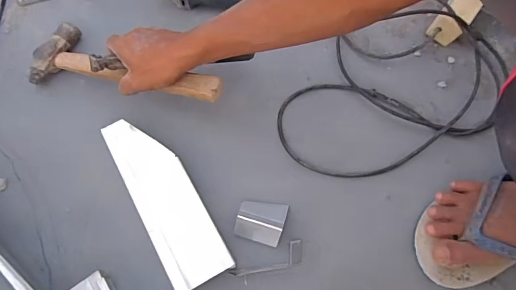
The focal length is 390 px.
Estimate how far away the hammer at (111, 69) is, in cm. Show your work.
Edge pixels: (31, 60), (221, 80)
Real span across the view ≈ 26.6 cm
Span in the image = √((221 - 31)² + (80 - 60)²) = 191 px
Depth = focal length × real span / span in the image = 390 × 26.6 / 191 = 54.3 cm
